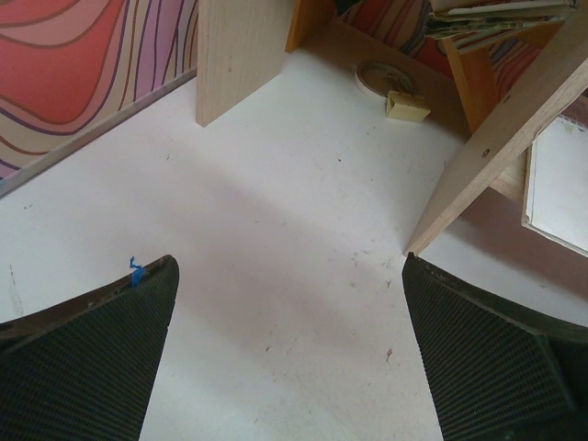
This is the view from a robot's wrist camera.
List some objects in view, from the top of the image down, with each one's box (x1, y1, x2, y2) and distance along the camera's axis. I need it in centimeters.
1. stack of books: [425, 0, 577, 52], 33.7 cm
2. wooden shelf unit: [197, 0, 588, 254], 35.1 cm
3. roll of tape: [355, 61, 413, 103], 50.3 cm
4. small yellow box: [386, 90, 430, 122], 45.4 cm
5. white board: [522, 116, 588, 256], 22.6 cm

